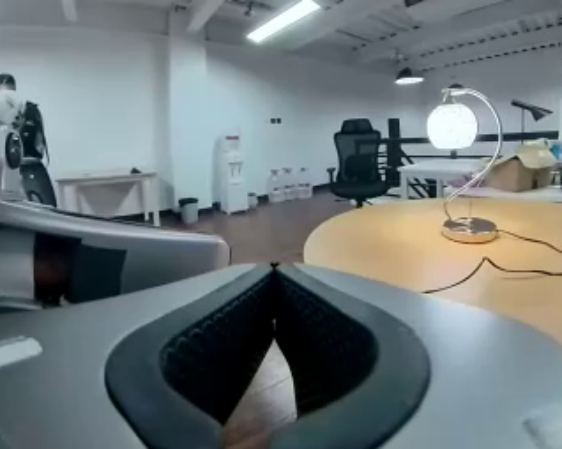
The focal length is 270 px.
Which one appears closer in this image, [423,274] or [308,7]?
[423,274]

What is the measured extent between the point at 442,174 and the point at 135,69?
3712 millimetres

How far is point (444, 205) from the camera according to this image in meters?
0.974

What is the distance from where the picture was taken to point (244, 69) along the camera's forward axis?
11.977 ft

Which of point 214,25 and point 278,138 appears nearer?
point 214,25

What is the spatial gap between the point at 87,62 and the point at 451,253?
156.36 inches

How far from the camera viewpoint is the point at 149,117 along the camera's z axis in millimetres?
3178

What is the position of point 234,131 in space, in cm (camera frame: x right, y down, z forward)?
(-67.9, -130.0, 361.2)

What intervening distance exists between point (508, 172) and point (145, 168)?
376.4 centimetres

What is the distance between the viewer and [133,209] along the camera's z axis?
343.2 centimetres

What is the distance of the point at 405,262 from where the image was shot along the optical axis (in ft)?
1.994

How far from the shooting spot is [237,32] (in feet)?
11.105

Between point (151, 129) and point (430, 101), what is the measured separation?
5336 mm

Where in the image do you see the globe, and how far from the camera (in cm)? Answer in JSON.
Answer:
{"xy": [455, 121], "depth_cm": 57.2}

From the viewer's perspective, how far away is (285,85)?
413.1 centimetres

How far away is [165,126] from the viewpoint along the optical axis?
334.0cm

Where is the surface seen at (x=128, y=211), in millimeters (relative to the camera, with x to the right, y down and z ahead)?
(-2064, -82, 3390)

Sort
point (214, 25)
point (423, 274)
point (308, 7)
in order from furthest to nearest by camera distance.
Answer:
point (214, 25), point (308, 7), point (423, 274)
